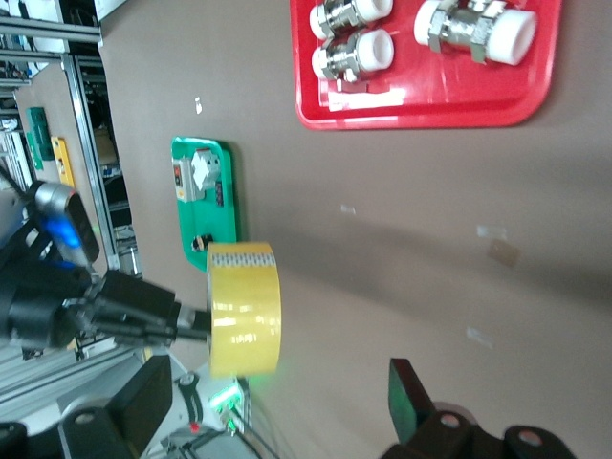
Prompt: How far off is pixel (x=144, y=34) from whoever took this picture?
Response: 96.8 centimetres.

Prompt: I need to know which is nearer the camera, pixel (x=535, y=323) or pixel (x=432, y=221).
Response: Pixel (x=535, y=323).

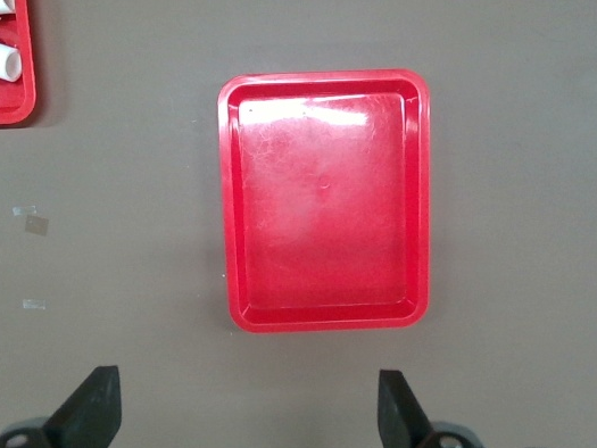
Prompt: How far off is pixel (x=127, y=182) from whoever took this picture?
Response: 58.0 centimetres.

